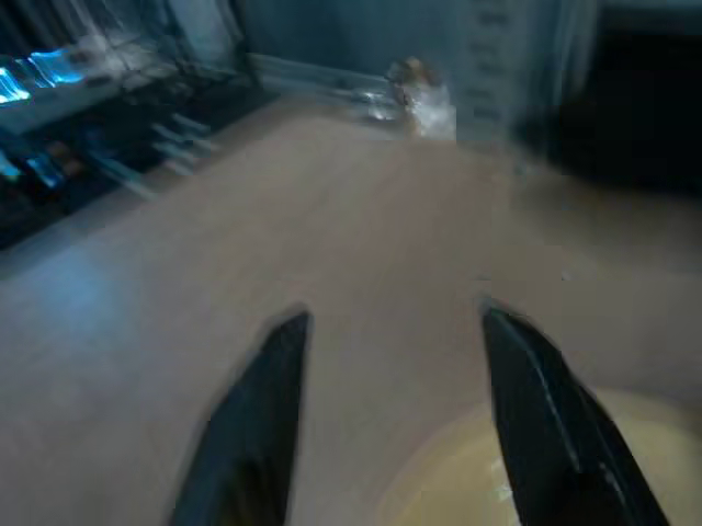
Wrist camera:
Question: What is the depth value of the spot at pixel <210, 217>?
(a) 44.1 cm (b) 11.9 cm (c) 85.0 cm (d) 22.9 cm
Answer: a

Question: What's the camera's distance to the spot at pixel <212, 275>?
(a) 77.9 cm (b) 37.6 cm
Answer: b

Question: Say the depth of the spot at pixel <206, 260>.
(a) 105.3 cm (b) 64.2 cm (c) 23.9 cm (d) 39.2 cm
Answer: d

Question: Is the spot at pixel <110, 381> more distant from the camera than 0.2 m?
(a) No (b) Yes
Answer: b

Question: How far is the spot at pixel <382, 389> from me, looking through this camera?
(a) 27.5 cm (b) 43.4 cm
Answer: a

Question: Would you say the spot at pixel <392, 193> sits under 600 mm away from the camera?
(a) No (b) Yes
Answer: b

